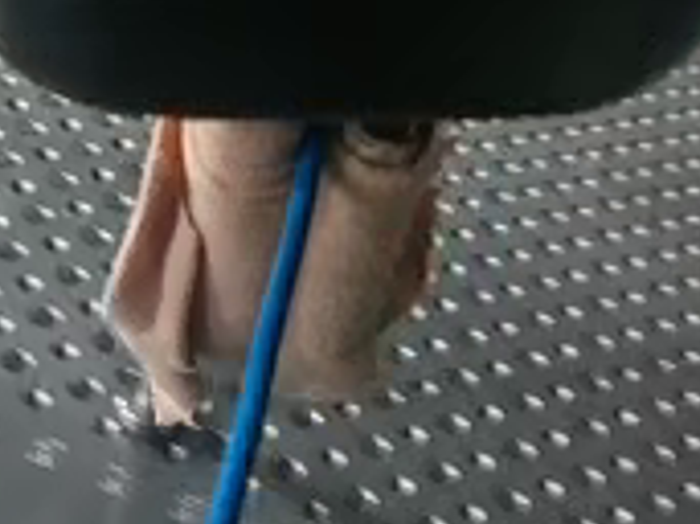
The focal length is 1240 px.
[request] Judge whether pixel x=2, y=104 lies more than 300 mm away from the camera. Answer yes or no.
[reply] yes
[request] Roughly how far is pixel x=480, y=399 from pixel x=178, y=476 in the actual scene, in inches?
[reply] approx 4.0 in
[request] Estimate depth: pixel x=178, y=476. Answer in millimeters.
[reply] Close to 322 mm.
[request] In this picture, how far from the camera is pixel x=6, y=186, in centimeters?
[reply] 38.8 cm, roughly.
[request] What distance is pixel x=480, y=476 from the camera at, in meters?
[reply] It's about 0.355 m away.
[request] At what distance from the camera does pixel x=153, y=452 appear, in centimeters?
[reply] Roughly 32.6 cm from the viewpoint.
